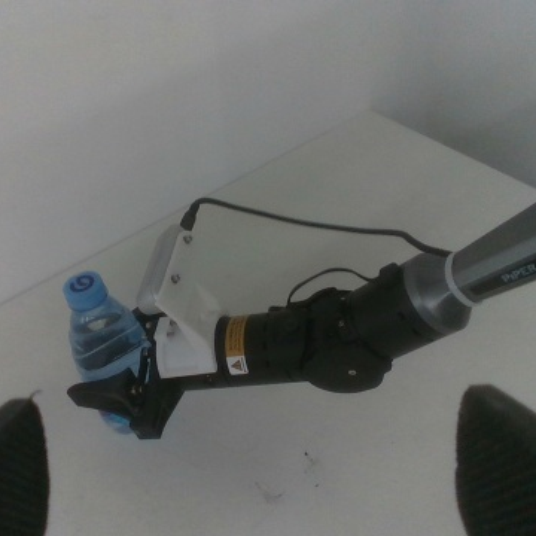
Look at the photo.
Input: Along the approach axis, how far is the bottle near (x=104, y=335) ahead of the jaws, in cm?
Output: about 36.5 cm
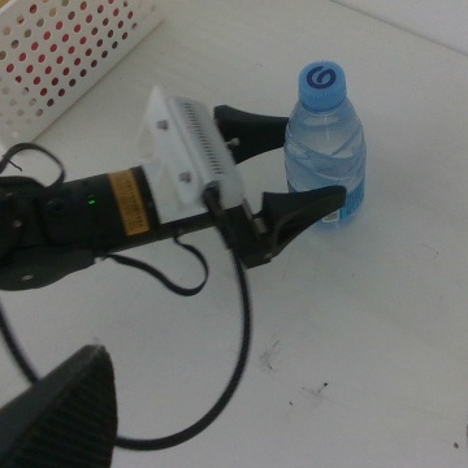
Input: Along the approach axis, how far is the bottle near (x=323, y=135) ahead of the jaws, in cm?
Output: about 31.8 cm
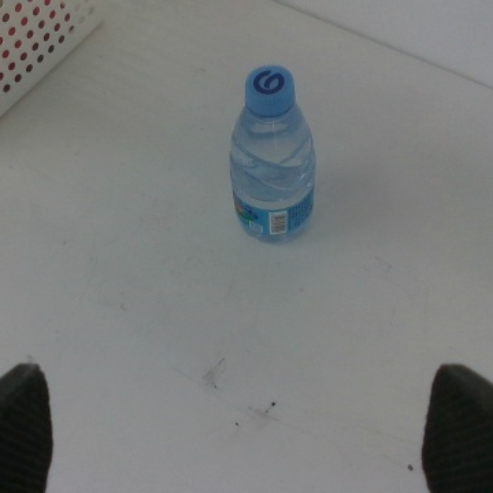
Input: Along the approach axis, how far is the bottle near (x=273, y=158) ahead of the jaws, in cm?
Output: about 32.5 cm
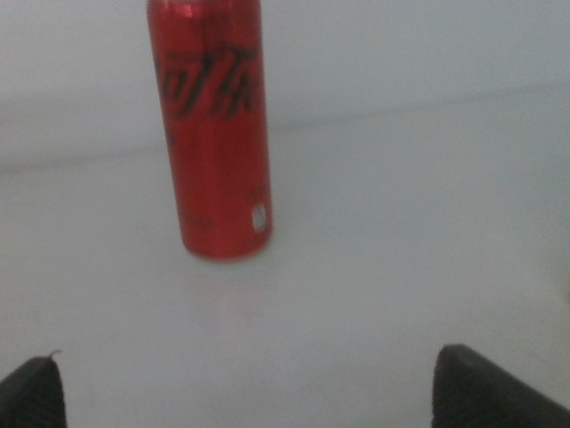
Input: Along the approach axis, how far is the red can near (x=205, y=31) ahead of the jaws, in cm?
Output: about 17.9 cm
